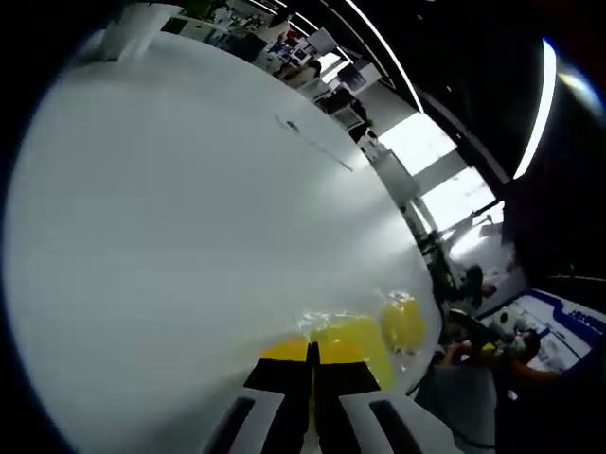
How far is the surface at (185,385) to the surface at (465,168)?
553.7 centimetres
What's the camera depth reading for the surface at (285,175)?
26.7 centimetres
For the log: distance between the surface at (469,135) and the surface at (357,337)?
483.8 centimetres
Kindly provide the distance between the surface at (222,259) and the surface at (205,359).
7.4 centimetres
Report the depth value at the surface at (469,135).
276.2 centimetres
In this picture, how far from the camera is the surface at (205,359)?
9.4 centimetres
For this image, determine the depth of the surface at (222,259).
13.9 centimetres
